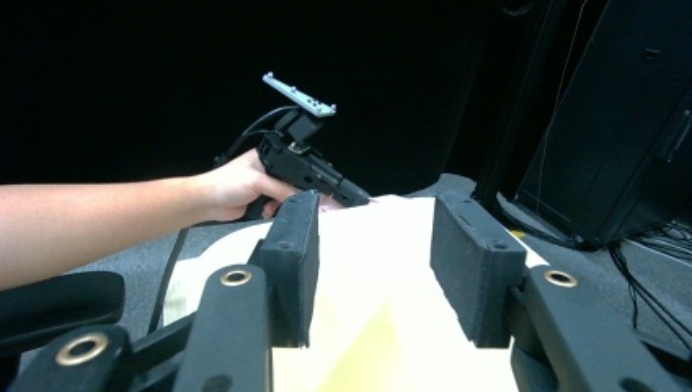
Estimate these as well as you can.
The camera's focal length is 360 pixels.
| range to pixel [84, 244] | 0.34 m |
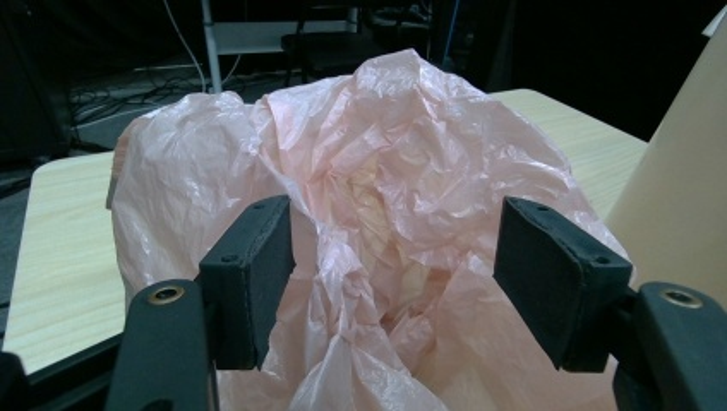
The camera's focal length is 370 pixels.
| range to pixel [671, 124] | 0.20 m |
